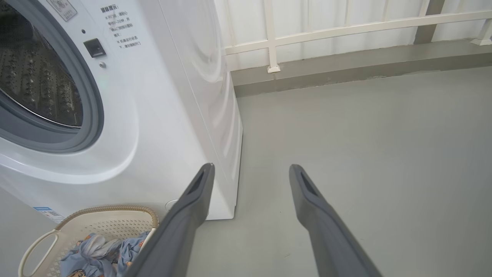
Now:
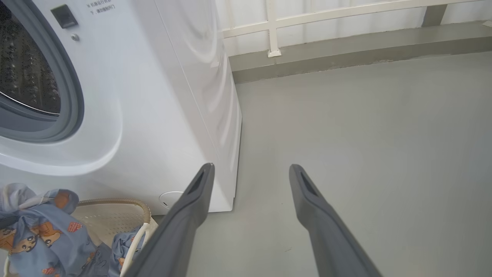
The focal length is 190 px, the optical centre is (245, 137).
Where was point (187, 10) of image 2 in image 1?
[196, 38]
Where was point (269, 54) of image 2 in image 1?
[268, 70]
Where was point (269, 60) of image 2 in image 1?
[269, 75]
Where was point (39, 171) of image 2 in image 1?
[55, 179]
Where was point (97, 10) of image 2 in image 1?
[125, 46]
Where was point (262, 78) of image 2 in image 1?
[262, 92]
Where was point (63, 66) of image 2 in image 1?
[89, 87]
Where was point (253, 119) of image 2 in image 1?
[254, 132]
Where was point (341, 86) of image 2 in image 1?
[337, 100]
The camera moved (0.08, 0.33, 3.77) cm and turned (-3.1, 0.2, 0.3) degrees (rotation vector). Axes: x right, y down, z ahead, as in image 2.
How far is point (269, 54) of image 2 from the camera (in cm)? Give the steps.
Same point in image 1: (268, 70)
Lens distortion: small
Corrected for the turn = (268, 70) rotated by (3.1, -0.2, -0.3) degrees = (267, 58)
Parallax in y = 58 - 54 = 4 px, too small to triangulate
Depth by eye: about 97.3 cm
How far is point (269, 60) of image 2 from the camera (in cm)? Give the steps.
Same point in image 1: (269, 75)
Lens distortion: small
Corrected for the turn = (269, 75) rotated by (3.1, -0.2, -0.3) degrees = (268, 63)
Parallax in y = 63 - 60 = 3 px, too small to triangulate
Depth by eye: about 95.4 cm
